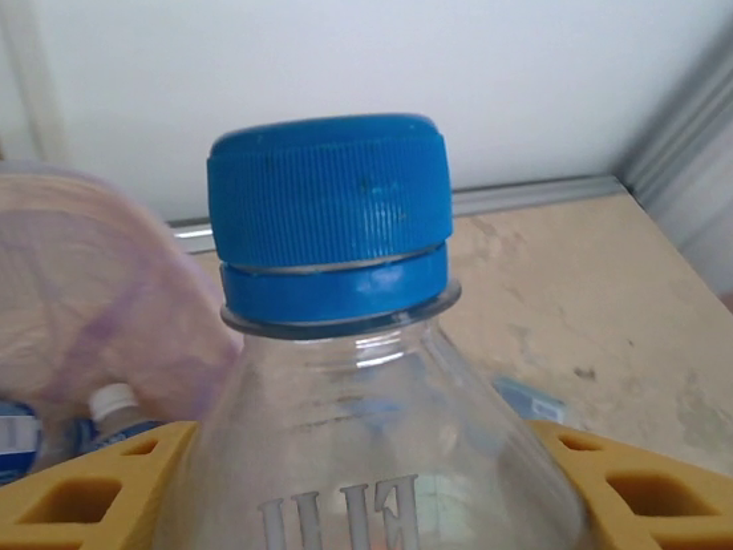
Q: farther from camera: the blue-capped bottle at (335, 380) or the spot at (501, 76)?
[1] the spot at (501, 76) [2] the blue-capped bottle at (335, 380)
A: [1] the spot at (501, 76)
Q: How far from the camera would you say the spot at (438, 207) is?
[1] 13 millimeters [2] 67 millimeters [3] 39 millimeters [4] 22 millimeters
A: [2] 67 millimeters
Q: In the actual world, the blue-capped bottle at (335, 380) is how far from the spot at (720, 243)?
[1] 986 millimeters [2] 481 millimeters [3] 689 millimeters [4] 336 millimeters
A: [1] 986 millimeters
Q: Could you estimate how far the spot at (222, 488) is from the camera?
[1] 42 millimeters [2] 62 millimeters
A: [2] 62 millimeters
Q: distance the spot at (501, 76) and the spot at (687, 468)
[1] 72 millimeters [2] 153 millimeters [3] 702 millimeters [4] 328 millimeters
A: [3] 702 millimeters
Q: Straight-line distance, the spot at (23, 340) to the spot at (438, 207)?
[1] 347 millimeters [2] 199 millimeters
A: [1] 347 millimeters
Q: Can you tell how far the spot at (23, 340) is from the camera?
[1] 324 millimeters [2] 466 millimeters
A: [1] 324 millimeters
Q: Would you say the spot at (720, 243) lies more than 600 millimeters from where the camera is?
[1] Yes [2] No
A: [1] Yes
